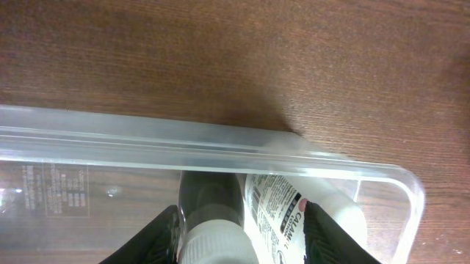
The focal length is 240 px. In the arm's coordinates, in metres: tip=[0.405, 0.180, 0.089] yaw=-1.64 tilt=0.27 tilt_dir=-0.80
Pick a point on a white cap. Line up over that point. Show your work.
White cap: at (217, 242)
Where the gripper would land: (232, 218)
Gap right in the picture ≈ -0.008 m
Gap up in the picture ≈ -0.002 m
Picture right, in the arm's axes = (cos(yaw), sin(yaw)) = (cos(-1.64), sin(-1.64)) = (-0.069, -0.998)
Picture up, in the arm's axes = (-sin(yaw), cos(yaw)) = (0.998, -0.069)
Move = gap right × picture right + gap up × picture up = -0.008 × (-0.069, -0.998) + (-0.002) × (0.998, -0.069) = (-0.001, 0.008) m
Target = tip + move = (0.405, 0.180) + (-0.001, 0.008) = (0.404, 0.188) m
Distance to move = √((-0.001)² + 0.008²) = 0.008 m
Lined up before the move (within 0.02 m)? 0.008 < 0.02, so yes
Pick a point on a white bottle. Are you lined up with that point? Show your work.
White bottle: at (277, 194)
Where the gripper would land: (232, 218)
Gap right in the picture ≈ 0.032 m
Gap up in the picture ≈ -0.010 m (measured in the arm's xy plane; from this camera angle, the point appears above the landing spot)
Picture right, in the arm's axes = (cos(yaw), sin(yaw)) = (cos(-1.64), sin(-1.64)) = (-0.069, -0.998)
Picture up, in the arm's axes = (-sin(yaw), cos(yaw)) = (0.998, -0.069)
Move = gap right × picture right + gap up × picture up = 0.032 × (-0.069, -0.998) + (-0.010) × (0.998, -0.069) = (-0.012, -0.031) m
Target = tip + move = (0.405, 0.180) + (-0.012, -0.031) = (0.393, 0.149) m
Distance to move = √((-0.012)² + (-0.031)²) = 0.033 m
Lined up (within 0.02 m)? 0.033 ≥ 0.02, so no
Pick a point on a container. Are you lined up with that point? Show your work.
Container: at (84, 147)
Where the gripper would land: (232, 218)
Gap right in the picture ≈ -0.051 m
Gap up in the picture ≈ 0.033 m
Picture right, in the arm's axes = (cos(yaw), sin(yaw)) = (cos(-1.64), sin(-1.64)) = (-0.069, -0.998)
Picture up, in the arm's axes = (-sin(yaw), cos(yaw)) = (0.998, -0.069)
Move = gap right × picture right + gap up × picture up = -0.051 × (-0.069, -0.998) + 0.033 × (0.998, -0.069) = (0.036, 0.049) m
Target = tip + move = (0.405, 0.180) + (0.036, 0.049) = (0.441, 0.229) m
Distance to move = √(0.036² + 0.049²) = 0.061 m
Lined up (within 0.02 m)? 0.061 ≥ 0.02, so no
